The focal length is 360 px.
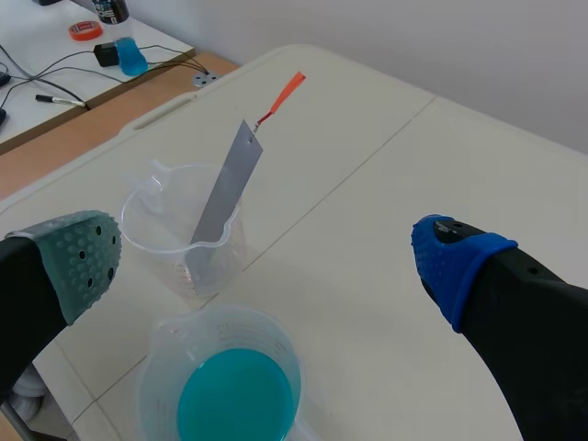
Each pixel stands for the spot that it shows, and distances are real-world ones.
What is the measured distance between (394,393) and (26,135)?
95.3 cm

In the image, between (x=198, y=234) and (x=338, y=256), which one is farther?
(x=338, y=256)

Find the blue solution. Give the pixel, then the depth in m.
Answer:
(235, 395), 0.256 m

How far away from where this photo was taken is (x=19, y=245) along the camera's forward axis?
7.8 cm

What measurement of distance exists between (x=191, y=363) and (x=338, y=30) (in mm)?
682

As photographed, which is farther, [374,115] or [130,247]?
[374,115]

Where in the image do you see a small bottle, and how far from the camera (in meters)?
(119, 36), 0.907 meters

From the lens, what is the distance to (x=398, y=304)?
32.0cm

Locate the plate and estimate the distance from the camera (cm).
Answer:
(226, 188), 28.5 cm

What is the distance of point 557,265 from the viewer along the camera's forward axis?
13.32 inches

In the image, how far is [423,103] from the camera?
0.497 m

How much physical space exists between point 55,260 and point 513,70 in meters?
0.646

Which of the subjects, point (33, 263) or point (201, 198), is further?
point (201, 198)

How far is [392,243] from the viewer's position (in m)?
0.360

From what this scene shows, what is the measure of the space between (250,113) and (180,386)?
358 millimetres

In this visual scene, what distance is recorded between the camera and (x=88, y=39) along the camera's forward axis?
1.092 meters

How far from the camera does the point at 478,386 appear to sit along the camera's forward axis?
276 mm

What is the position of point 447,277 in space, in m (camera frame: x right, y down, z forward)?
(0.040, 0.016, 0.096)

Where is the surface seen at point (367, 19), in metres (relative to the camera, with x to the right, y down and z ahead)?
(0.127, -0.366, 0.655)

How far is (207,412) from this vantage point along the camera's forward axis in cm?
25.0
